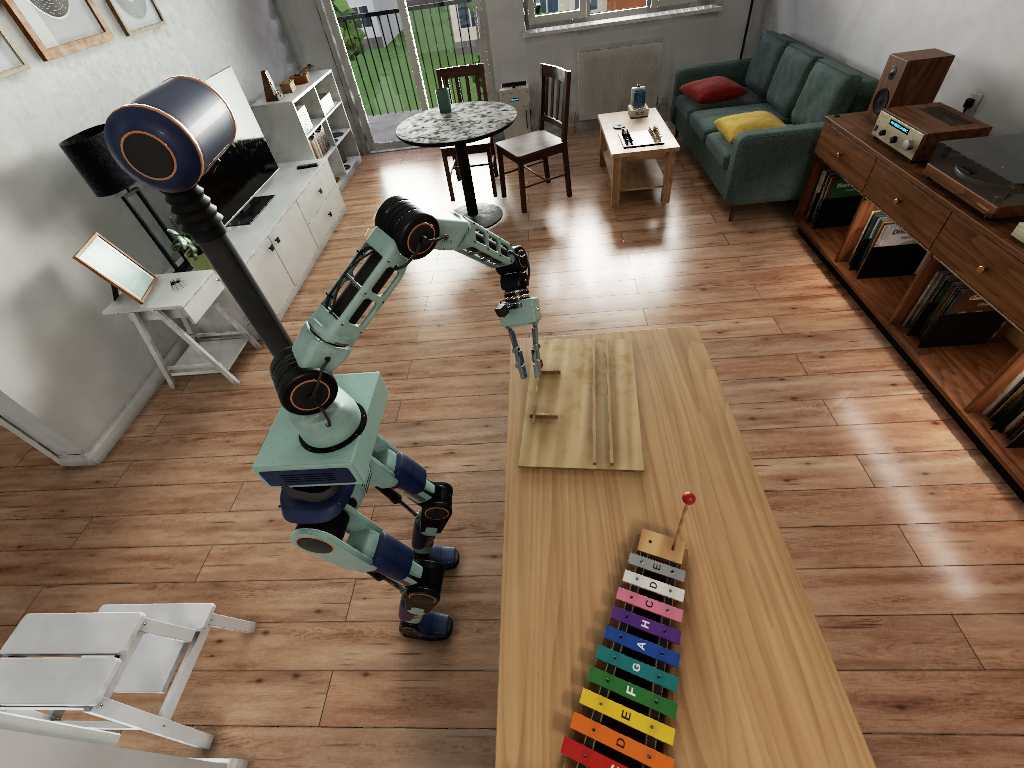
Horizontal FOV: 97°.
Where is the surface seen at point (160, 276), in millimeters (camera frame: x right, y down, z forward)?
(-1986, -608, 2570)

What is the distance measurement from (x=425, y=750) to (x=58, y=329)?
8.442 feet

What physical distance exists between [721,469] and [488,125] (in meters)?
2.986

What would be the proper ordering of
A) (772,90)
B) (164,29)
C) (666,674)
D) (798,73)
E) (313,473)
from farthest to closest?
(772,90) → (798,73) → (164,29) → (313,473) → (666,674)

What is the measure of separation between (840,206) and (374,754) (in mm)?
3688

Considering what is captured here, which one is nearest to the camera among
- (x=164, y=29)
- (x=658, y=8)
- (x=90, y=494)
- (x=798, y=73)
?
(x=90, y=494)

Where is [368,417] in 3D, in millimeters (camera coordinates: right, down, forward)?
(-325, 76, 1029)

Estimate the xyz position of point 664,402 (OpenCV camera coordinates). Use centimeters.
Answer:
(40.6, 4.9, 121.0)

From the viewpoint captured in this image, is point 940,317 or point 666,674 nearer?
point 666,674

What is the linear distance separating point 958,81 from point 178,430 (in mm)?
4535

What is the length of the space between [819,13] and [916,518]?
12.591ft

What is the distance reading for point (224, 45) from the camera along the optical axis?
359.0 cm

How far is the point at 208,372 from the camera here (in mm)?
2682

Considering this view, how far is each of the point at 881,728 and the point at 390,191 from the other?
15.861 ft

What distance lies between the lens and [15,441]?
2598 mm

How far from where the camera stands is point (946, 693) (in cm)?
136.7

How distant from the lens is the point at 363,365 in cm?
271.0

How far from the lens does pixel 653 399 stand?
4.008 feet

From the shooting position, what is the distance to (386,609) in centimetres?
172.2

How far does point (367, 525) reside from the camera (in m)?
1.154

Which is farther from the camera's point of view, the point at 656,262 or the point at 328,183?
the point at 328,183

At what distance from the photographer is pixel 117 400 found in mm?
2536

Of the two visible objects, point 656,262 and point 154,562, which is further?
point 656,262
